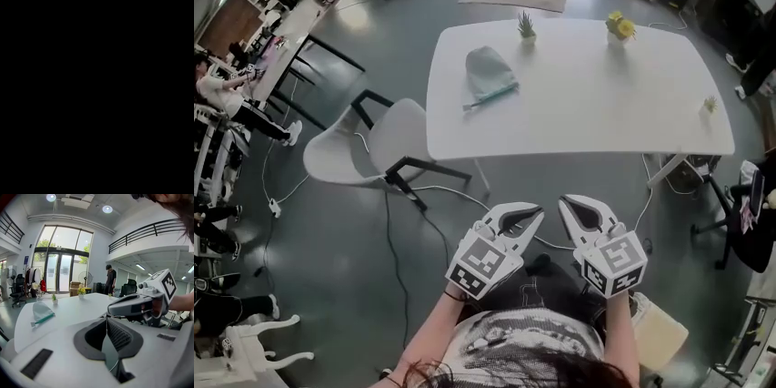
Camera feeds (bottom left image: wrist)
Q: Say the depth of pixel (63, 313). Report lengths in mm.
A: Estimated at 416 millimeters.
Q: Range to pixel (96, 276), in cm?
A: I'd say 366.1 centimeters.
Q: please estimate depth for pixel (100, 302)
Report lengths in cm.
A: About 71.4 centimeters.
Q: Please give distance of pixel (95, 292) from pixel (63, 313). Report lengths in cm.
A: Around 286.8 centimeters, point to point.
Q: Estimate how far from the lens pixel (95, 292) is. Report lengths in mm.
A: The depth is 3277 millimeters.
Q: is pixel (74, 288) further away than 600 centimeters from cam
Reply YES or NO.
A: NO
